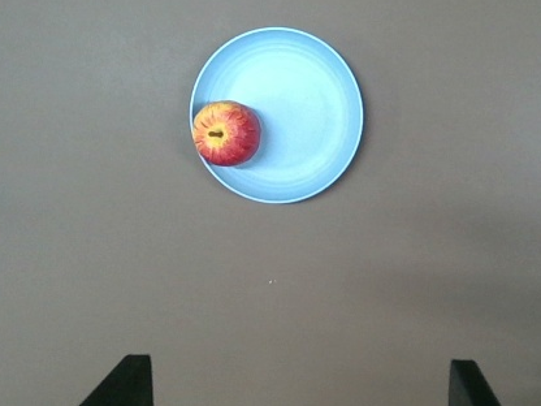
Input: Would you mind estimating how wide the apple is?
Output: 7.3 cm
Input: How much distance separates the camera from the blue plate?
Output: 58.3 cm
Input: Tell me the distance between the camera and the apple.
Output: 54.5 cm
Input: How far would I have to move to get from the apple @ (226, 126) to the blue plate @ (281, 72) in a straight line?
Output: 9.6 cm
